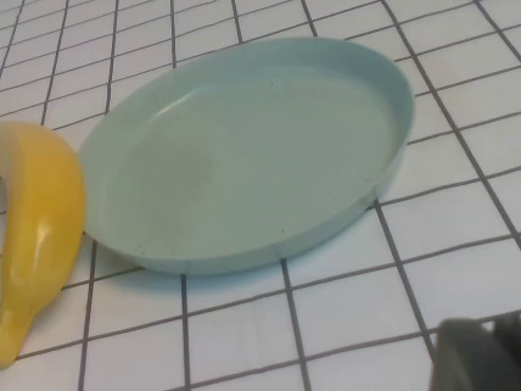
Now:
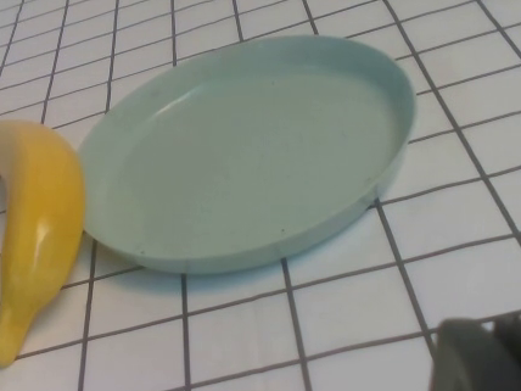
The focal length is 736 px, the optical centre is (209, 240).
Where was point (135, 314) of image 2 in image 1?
[135, 315]
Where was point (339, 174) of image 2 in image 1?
[338, 175]
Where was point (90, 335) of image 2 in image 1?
[90, 336]
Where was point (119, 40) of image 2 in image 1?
[119, 42]
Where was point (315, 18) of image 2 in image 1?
[314, 20]
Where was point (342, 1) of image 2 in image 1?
[341, 3]
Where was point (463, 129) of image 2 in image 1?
[461, 130]
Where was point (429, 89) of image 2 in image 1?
[427, 91]
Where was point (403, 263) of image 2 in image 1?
[402, 264]
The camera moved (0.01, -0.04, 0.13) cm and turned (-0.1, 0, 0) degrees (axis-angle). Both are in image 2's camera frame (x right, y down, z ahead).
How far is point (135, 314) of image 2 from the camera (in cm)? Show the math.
Same point in image 1: (135, 315)
Lens distortion: small
Without the rotation = (135, 315) rotated by (0.1, 0, 0) degrees = (135, 314)
Parallax in x = 135 - 135 = 0 px, too small to triangulate
Estimated depth ≈ 35.3 cm
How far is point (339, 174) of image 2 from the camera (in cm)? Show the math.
Same point in image 1: (338, 175)
Lens distortion: small
Without the rotation = (338, 175) rotated by (0.1, 0, 0) degrees = (338, 174)
Parallax in x = 338 - 339 = -1 px, too small to triangulate
Estimated depth ≈ 38.3 cm
